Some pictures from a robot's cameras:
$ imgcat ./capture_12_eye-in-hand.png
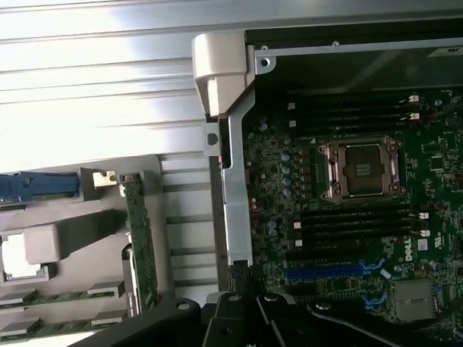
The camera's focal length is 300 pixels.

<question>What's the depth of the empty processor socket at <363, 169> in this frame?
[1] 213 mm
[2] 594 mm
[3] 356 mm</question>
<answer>[3] 356 mm</answer>
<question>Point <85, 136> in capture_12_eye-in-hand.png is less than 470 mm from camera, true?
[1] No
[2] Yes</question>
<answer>[2] Yes</answer>
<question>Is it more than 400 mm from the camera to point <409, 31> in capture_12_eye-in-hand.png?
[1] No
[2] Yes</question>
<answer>[1] No</answer>
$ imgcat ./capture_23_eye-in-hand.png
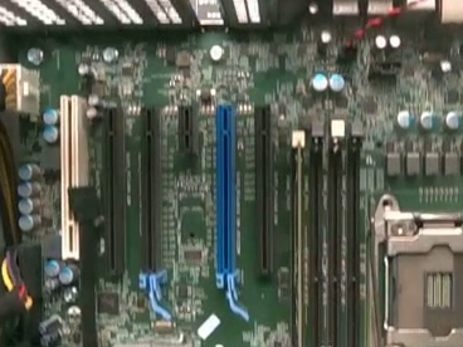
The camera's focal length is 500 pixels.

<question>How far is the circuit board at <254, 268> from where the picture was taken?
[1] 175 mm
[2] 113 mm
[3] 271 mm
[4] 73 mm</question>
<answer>[3] 271 mm</answer>
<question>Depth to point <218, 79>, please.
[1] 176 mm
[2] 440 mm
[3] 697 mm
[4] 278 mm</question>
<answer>[4] 278 mm</answer>
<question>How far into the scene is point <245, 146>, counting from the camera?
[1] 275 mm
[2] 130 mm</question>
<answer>[1] 275 mm</answer>
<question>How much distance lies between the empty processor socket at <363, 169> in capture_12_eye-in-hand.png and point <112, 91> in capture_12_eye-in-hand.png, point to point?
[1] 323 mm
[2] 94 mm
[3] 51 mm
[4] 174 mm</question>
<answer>[1] 323 mm</answer>
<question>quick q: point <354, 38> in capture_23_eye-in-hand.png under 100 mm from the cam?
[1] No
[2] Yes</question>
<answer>[1] No</answer>
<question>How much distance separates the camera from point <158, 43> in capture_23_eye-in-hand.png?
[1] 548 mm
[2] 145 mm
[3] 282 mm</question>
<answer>[3] 282 mm</answer>
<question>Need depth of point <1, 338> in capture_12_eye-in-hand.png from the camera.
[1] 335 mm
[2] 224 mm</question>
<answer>[1] 335 mm</answer>
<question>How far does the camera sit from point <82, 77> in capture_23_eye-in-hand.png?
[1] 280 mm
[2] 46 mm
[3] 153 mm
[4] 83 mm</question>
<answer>[1] 280 mm</answer>
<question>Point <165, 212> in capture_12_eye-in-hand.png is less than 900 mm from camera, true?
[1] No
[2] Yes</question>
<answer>[2] Yes</answer>
